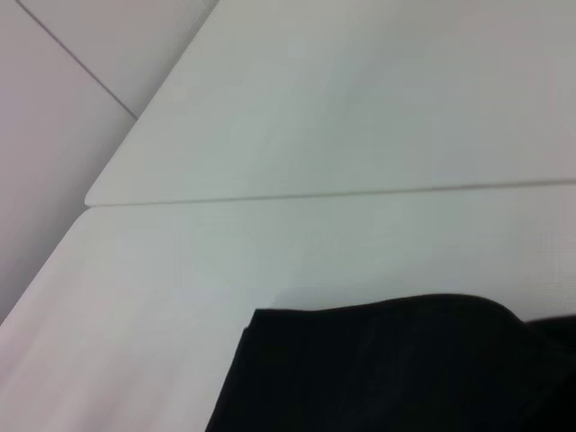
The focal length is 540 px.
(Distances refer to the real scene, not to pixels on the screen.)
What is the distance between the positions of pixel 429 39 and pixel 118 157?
48.9 cm

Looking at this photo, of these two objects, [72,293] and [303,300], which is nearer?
[303,300]

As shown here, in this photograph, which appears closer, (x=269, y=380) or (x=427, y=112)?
(x=269, y=380)

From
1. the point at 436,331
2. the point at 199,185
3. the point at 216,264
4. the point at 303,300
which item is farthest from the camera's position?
the point at 199,185

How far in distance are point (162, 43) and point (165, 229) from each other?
0.426 meters

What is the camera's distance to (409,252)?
38.3 cm

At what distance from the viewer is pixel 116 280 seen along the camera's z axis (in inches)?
23.45

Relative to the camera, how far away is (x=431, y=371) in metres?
0.306

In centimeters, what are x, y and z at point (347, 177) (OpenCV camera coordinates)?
(4.8, -3.4, 47.3)

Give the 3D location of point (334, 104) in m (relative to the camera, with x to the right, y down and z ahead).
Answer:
(0.042, -0.115, 0.555)

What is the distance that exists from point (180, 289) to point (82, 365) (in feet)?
0.412

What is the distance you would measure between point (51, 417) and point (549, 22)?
0.554 metres

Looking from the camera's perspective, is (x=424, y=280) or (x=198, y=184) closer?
(x=424, y=280)

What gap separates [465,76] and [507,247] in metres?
0.184

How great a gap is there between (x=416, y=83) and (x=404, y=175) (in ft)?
0.367

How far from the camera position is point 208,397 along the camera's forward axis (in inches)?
16.06

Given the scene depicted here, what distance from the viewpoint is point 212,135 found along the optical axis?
0.674 m

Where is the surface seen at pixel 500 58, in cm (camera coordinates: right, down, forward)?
(17.0, -13.0, 45.1)

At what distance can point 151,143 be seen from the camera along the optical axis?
0.769m

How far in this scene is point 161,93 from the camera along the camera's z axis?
0.873 metres

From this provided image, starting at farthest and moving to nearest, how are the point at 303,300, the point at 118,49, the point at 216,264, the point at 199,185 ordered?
the point at 118,49 > the point at 199,185 > the point at 216,264 > the point at 303,300

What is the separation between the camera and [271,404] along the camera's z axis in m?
0.356

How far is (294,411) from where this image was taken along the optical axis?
34.3 cm
